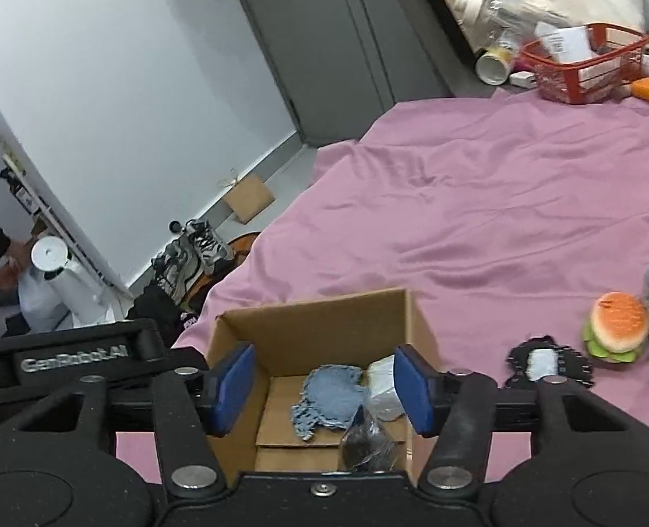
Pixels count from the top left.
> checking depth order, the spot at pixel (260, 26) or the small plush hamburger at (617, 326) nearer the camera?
The closer one is the small plush hamburger at (617, 326).
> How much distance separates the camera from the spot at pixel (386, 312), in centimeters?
It's roughly 29.7 centimeters from the lens.
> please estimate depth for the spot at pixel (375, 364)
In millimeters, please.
The depth is 320 millimeters.
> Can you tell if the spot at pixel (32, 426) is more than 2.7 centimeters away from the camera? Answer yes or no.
Yes.
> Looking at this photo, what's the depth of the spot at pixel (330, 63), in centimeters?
The depth is 134.1 centimeters.
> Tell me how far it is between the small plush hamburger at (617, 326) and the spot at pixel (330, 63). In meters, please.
Around 1.314 meters, point to point.
